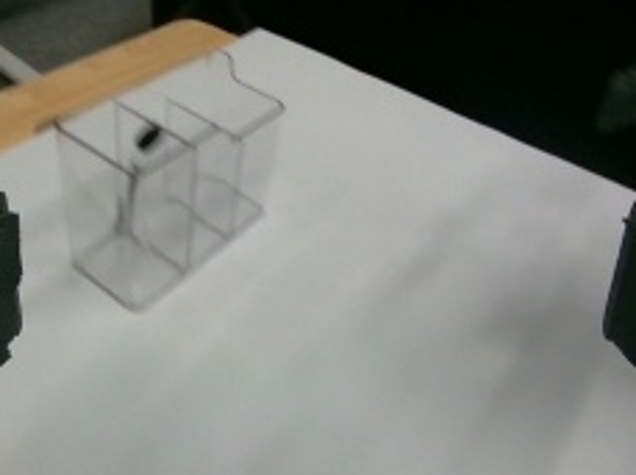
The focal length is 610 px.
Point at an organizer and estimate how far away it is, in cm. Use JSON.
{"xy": [195, 181], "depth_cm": 32.3}
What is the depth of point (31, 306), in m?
0.339
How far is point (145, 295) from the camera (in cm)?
34.5
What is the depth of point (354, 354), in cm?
34.1
